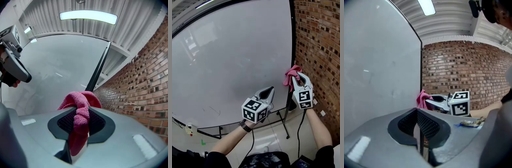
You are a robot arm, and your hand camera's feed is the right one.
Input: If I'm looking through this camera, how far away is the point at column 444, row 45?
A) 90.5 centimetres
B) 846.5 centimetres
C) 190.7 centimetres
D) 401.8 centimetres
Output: A
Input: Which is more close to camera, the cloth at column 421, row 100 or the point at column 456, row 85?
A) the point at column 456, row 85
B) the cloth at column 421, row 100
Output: B
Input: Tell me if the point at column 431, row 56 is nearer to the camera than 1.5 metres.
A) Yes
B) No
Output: A
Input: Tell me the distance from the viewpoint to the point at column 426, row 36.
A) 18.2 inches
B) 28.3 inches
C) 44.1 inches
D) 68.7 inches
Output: C
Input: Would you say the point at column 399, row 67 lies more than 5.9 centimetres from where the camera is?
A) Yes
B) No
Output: A
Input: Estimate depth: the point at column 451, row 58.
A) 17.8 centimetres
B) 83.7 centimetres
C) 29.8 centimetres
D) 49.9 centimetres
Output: B
